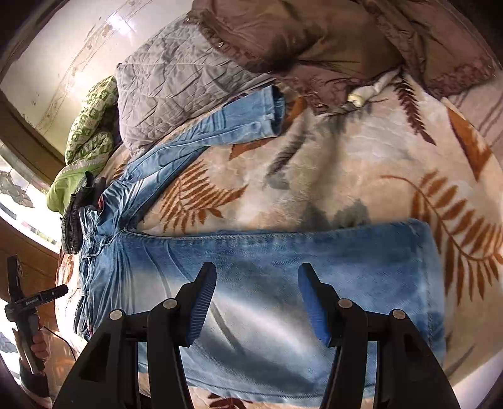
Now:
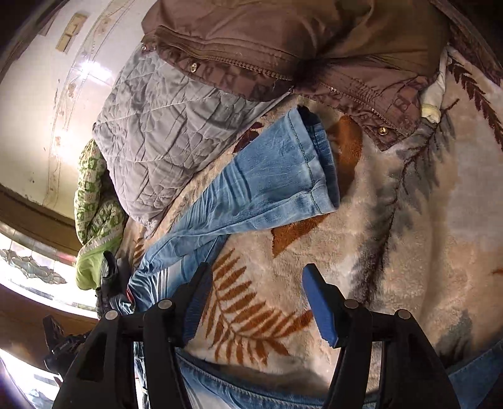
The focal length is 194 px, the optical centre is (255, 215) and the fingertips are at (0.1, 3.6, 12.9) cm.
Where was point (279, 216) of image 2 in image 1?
[239, 133]
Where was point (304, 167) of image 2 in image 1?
[263, 117]
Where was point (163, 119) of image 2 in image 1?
[184, 71]
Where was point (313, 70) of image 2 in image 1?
[288, 65]
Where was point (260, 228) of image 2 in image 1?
[226, 142]
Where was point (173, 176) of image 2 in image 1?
[173, 113]
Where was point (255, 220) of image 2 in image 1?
[224, 135]
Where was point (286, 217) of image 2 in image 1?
[243, 134]
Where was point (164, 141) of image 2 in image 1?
[179, 86]
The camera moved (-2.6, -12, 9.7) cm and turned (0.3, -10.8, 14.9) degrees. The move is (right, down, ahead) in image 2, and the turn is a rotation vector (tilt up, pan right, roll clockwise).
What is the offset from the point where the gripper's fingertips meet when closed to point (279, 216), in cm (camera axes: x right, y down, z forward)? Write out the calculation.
In image 1: (239, 133)
Lens distortion: too large to triangulate
Depth: about 18.2 cm
Right of the camera = (x - centre x) * depth / focal length = (279 - 255) * 18.2 / 194 = 2.3 cm
Down from the camera = (y - centre y) * depth / focal length = (216 - 215) * 18.2 / 194 = 0.1 cm
Offset = (right, down, depth) - fingertips = (2.3, 0.1, 18.2) - (0.1, 3.6, 12.9) = (2.2, -3.5, 5.3) cm
Between the fingers? no
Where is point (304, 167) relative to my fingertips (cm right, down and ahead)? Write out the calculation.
In image 1: (263, 117)
Lens distortion: too large to triangulate
Depth: about 20.0 cm
Right of the camera: about 5.3 cm
Down from the camera: about -5.2 cm
Offset = (right, down, depth) - fingertips = (5.3, -5.2, 20.0) - (0.1, 3.6, 12.9) = (5.2, -8.8, 7.1) cm
Between the fingers? no
